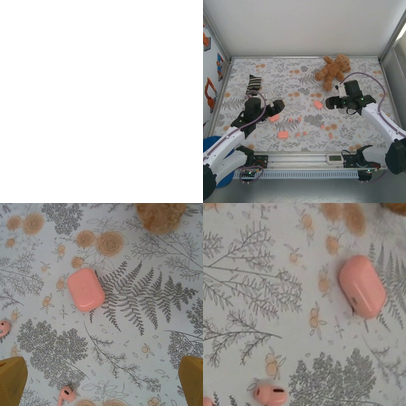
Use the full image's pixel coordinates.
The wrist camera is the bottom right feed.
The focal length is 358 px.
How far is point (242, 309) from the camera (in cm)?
25.9
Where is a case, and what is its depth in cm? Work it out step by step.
Position in the image: (362, 284)
Opposite edges: (347, 260), (378, 313)
Size in pixels = sqrt((378 - 347)**2 + (313 - 260)**2) = 61 px
Actual size ~ 6.0 cm
Depth = focal length * actual size / size in pixels = 358 * 6.0 / 61 = 35.2 cm
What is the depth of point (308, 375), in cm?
29.1
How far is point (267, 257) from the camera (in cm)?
28.6
